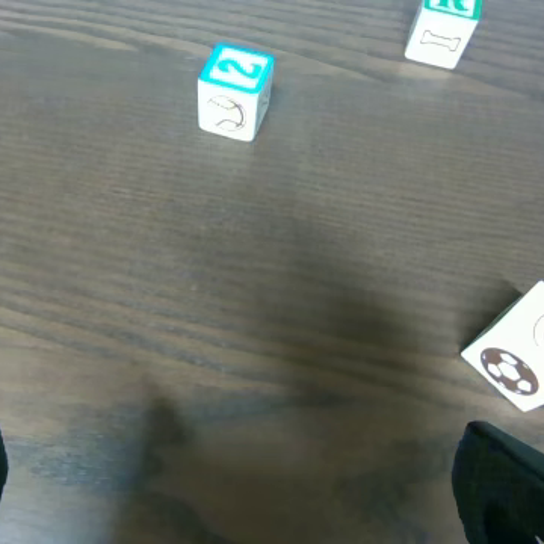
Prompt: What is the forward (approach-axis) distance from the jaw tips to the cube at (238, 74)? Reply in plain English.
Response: The gripper's remaining advance to be level with the cube at (238, 74) is 0.170 m.

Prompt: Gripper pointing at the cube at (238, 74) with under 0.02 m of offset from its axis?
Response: No.

